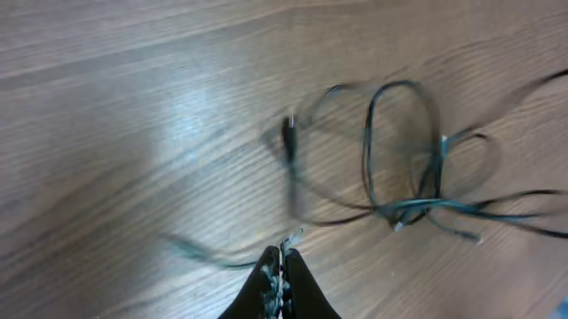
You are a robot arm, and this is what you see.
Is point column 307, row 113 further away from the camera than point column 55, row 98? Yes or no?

Yes

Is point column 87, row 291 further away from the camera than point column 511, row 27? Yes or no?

No

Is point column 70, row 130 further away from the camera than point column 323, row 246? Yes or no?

No

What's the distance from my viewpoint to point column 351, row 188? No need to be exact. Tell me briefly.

Point column 351, row 188 has a depth from the camera of 36 centimeters.

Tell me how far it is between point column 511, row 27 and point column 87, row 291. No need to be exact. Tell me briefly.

The distance of point column 511, row 27 from point column 87, row 291 is about 70 centimeters.

